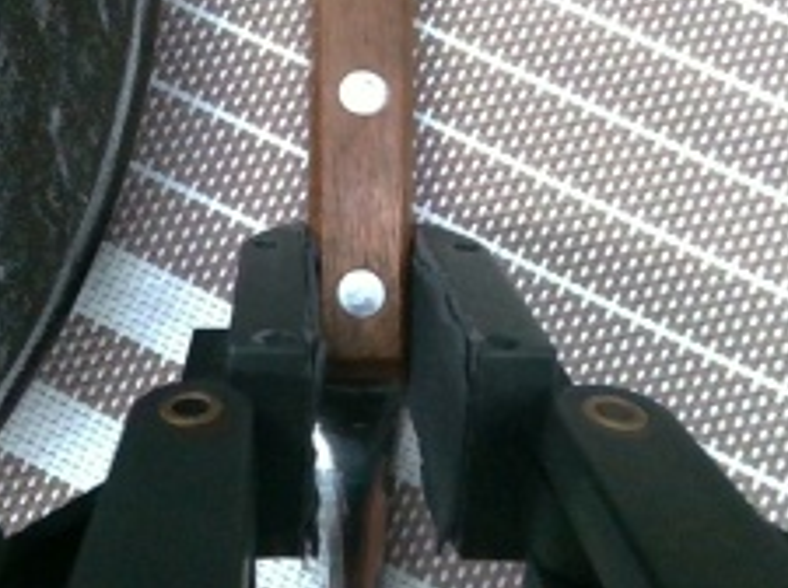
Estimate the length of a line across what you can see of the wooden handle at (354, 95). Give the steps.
True size ≈ 1.2 cm
Opposite edges: (314, 95), (412, 96)
Size in pixels = √((412 − 314)² + (96 − 95)²) = 98 px
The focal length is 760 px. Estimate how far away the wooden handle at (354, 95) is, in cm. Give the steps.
Depth = focal length × true size ÷ size in pixels = 760 × 1.2 ÷ 98 = 9.3 cm
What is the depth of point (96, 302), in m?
0.12
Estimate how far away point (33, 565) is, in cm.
6.1
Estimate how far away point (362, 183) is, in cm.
9.0
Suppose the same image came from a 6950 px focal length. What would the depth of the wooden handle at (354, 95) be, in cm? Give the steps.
Depth = focal length × true size ÷ size in pixels = 6950 × 1.2 ÷ 98 = 85.1 cm
